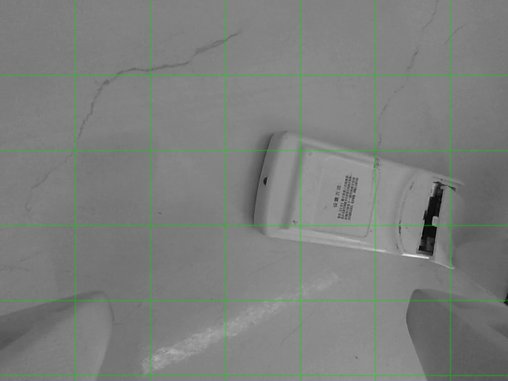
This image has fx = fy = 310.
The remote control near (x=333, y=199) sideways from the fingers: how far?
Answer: Maybe 4.0 centimeters right.
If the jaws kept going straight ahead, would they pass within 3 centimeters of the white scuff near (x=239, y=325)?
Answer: No
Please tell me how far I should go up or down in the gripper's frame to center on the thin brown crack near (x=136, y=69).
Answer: Around 6.0 centimeters up, I think.
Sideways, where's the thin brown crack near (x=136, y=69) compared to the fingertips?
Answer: Maybe 5.5 centimeters left.
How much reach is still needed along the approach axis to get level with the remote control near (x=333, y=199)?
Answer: 7.9 centimeters in the pointing direction.
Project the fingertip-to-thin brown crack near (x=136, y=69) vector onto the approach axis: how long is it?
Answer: Estimated 8.0 centimeters.
